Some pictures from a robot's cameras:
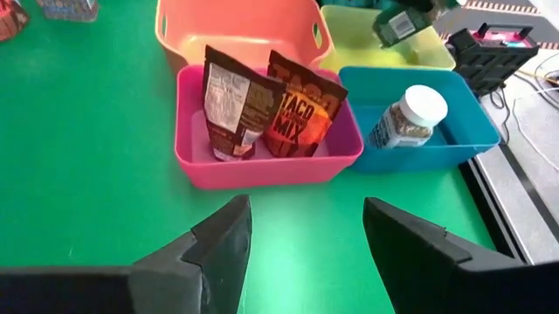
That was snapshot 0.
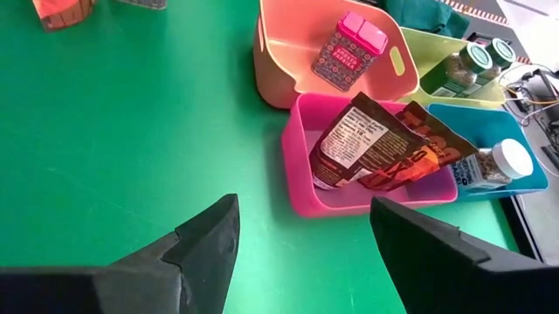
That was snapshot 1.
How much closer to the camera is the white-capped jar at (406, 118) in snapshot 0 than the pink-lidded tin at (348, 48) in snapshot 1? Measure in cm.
6.8
